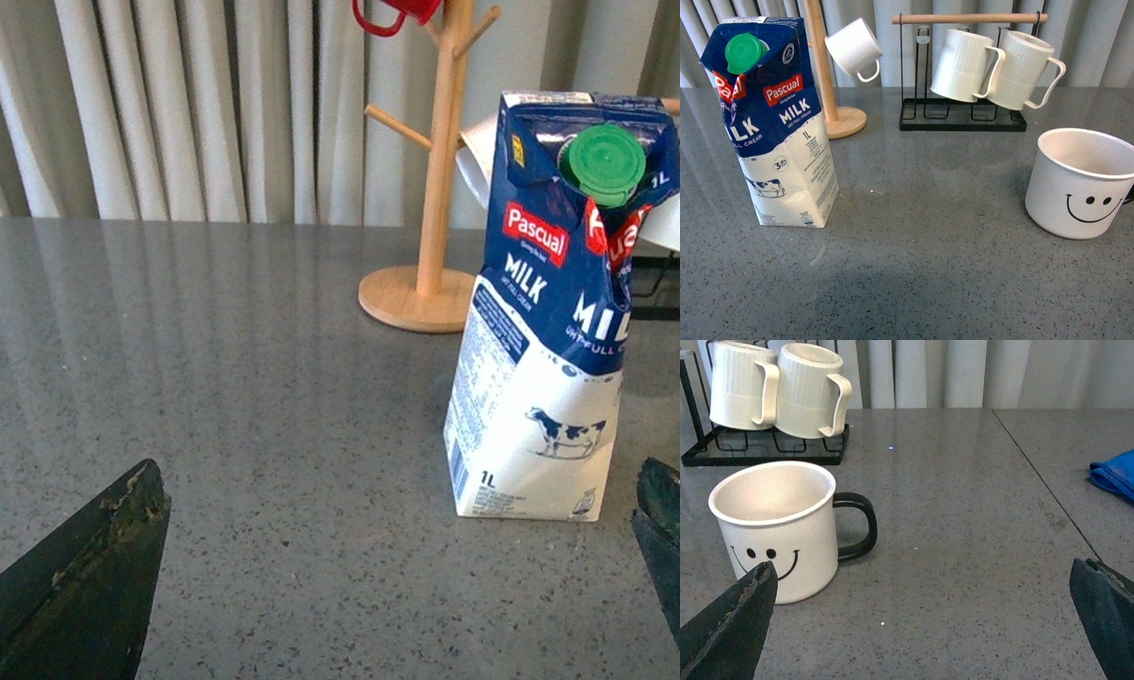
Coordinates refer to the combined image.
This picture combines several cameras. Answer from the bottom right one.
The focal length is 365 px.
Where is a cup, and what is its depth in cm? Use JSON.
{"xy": [778, 528], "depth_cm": 24.9}
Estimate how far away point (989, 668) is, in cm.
24.3
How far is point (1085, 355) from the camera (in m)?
0.694
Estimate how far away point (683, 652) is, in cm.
6.5
